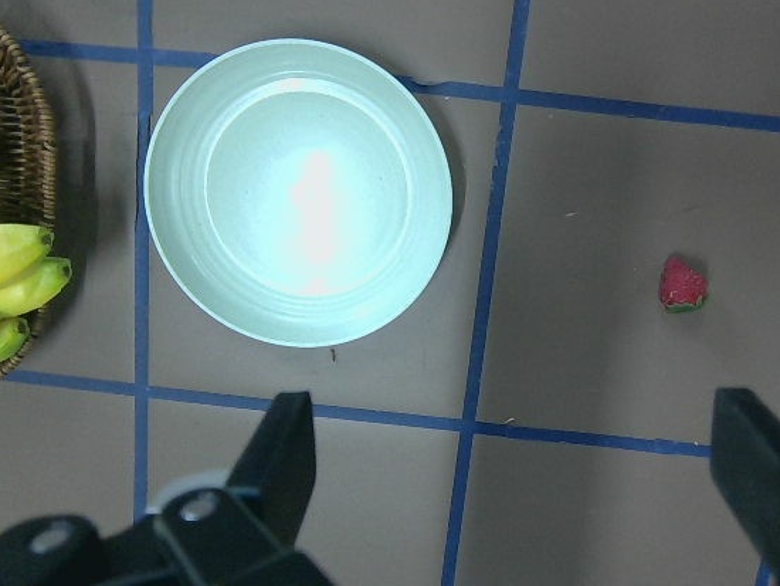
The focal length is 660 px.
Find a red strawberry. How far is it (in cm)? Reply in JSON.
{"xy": [684, 287], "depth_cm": 43.1}
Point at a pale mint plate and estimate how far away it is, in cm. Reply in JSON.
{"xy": [299, 188], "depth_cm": 44.2}
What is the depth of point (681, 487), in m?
0.492
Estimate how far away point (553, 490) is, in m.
0.494
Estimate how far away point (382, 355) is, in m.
0.474
